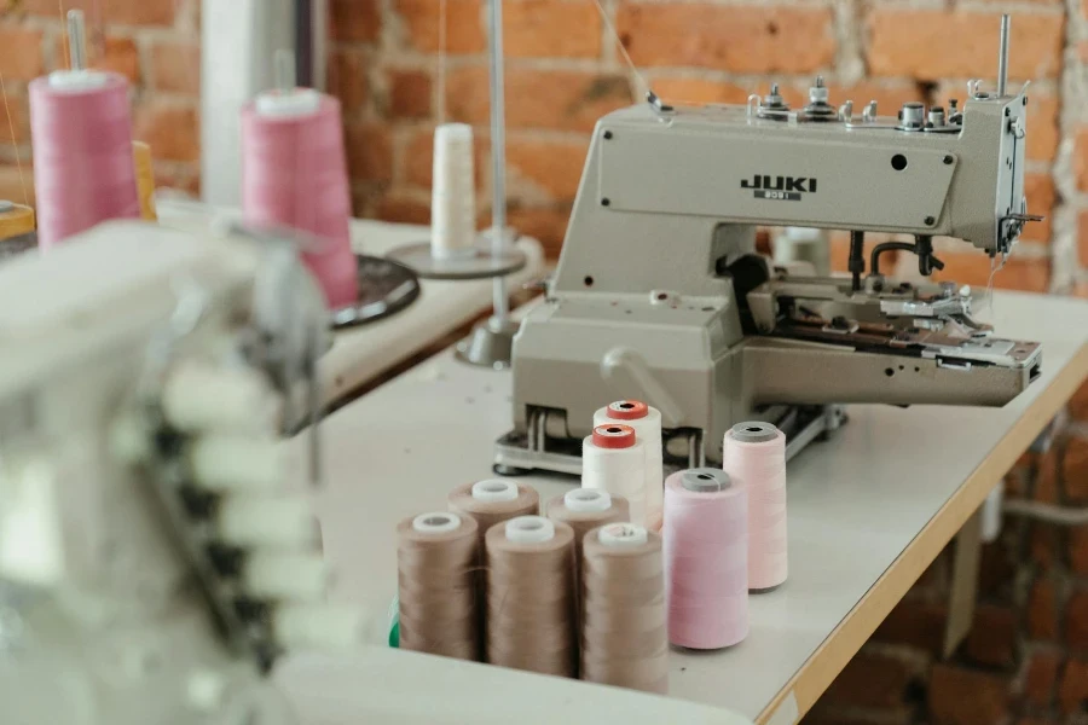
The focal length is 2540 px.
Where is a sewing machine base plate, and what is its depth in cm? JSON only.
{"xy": [569, 448], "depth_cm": 196.3}
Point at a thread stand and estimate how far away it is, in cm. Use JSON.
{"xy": [463, 264], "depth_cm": 236.7}
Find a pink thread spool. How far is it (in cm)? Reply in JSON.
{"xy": [300, 180], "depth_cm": 214.4}
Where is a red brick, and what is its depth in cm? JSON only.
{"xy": [960, 42], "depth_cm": 244.9}
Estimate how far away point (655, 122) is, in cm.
196.5
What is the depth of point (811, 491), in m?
1.930
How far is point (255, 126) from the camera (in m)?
2.122
